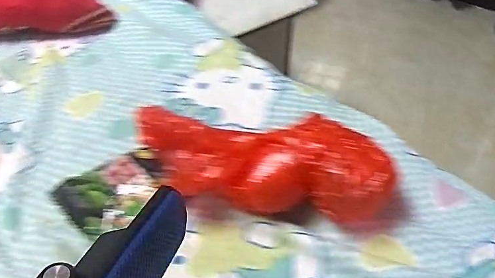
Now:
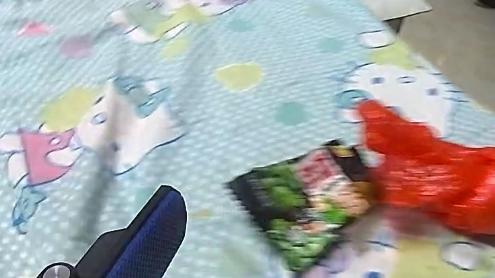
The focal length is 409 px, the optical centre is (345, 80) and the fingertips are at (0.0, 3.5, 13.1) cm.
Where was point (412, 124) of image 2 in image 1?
[183, 120]
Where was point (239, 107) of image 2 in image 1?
[80, 131]
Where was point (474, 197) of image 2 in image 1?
[249, 178]
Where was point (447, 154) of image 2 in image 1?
[220, 141]
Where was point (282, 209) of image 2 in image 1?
[95, 209]
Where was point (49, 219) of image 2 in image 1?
out of view
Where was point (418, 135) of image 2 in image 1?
[184, 129]
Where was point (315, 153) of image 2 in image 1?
[119, 159]
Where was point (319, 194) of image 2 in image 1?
[126, 193]
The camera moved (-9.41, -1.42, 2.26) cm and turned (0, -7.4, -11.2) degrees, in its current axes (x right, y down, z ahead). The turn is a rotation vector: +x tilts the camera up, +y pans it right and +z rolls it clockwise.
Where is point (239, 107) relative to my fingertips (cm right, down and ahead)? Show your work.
Same point in image 1: (80, 131)
Lens distortion: too large to triangulate
Estimated depth ≈ 24.4 cm
Right of the camera ≈ -6.5 cm
Down from the camera ≈ 1.6 cm
From the fingertips = (right, down, depth) − fingertips = (-6.5, 1.6, 24.4) − (0.0, 3.5, 13.1) = (-6.5, -1.9, 11.3) cm
Between the fingers? no
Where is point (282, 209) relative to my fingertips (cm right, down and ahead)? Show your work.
Same point in image 1: (95, 209)
Lens distortion: too large to triangulate
Estimated depth ≈ 17.8 cm
Right of the camera ≈ -2.9 cm
Down from the camera ≈ 5.9 cm
From the fingertips = (right, down, depth) − fingertips = (-2.9, 5.9, 17.8) − (0.0, 3.5, 13.1) = (-2.9, 2.4, 4.7) cm
Between the fingers? no
